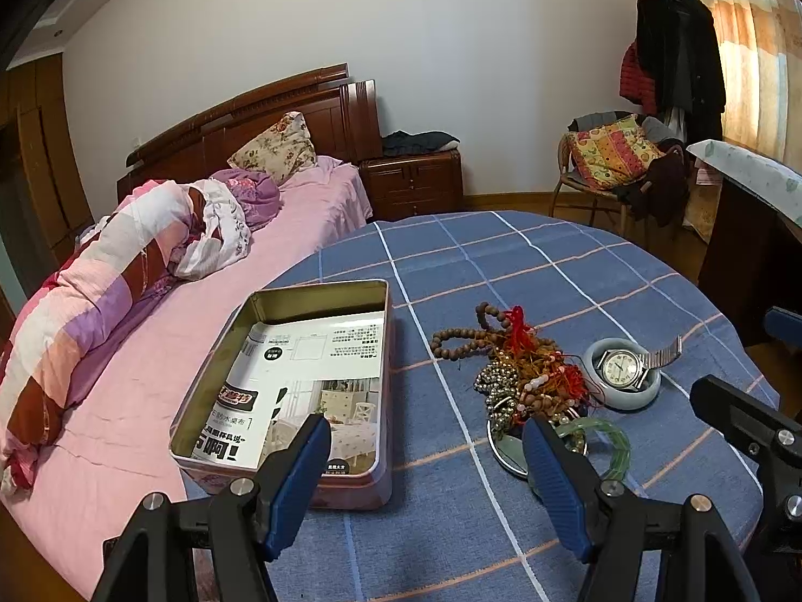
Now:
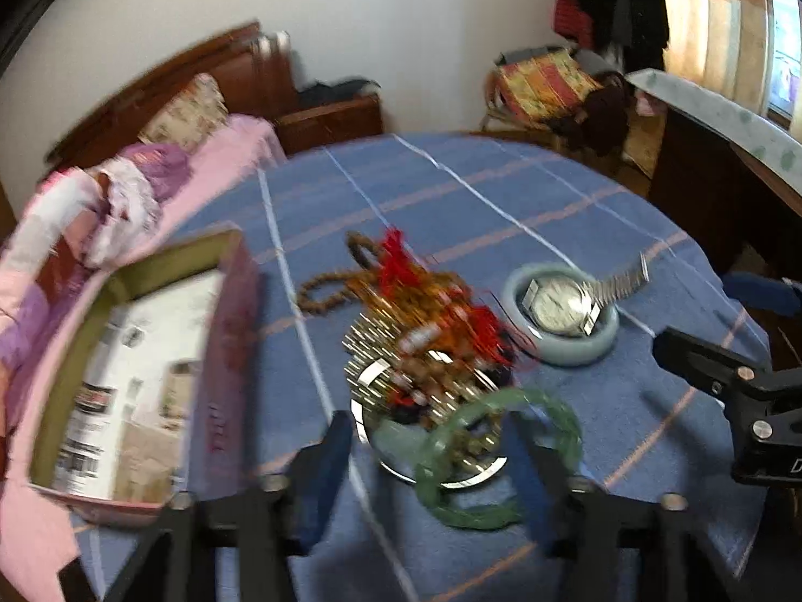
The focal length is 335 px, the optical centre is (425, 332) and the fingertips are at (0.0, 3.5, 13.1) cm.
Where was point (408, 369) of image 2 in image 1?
[527, 402]
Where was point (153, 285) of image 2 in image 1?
[291, 313]
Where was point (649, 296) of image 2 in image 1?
[683, 365]
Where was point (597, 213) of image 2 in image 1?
[653, 295]
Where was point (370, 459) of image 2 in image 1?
[493, 460]
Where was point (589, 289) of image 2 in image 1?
[642, 358]
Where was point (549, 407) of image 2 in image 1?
[611, 432]
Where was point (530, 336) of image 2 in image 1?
[600, 387]
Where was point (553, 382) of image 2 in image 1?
[612, 420]
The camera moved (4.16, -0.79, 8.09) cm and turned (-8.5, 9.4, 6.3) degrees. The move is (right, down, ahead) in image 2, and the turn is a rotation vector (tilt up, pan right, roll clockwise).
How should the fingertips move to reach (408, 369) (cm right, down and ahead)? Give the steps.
Same point in image 1: (527, 402)
Lens distortion: too large to triangulate
Depth ≈ 14.0 cm
Right of the camera = (x - centre x) * depth / focal length = (408 - 425) * 14.0 / 335 = -0.7 cm
Down from the camera = (y - centre y) * depth / focal length = (369 - 332) * 14.0 / 335 = 1.5 cm
From the fingertips = (right, down, depth) - fingertips = (-0.7, 1.5, 14.0) - (0.0, 3.5, 13.1) = (-0.7, -2.0, 0.9) cm
If I closed now, would that point be between the fingertips? maybe
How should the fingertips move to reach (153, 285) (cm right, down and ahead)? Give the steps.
Same point in image 1: (291, 313)
Lens distortion: too large to triangulate
Depth ≈ 21.7 cm
Right of the camera ≈ -23.6 cm
Down from the camera ≈ -4.1 cm
From the fingertips = (right, down, depth) - fingertips = (-23.6, -4.1, 21.7) - (0.0, 3.5, 13.1) = (-23.6, -7.6, 8.6) cm
If I closed now, would that point be between the fingertips? no
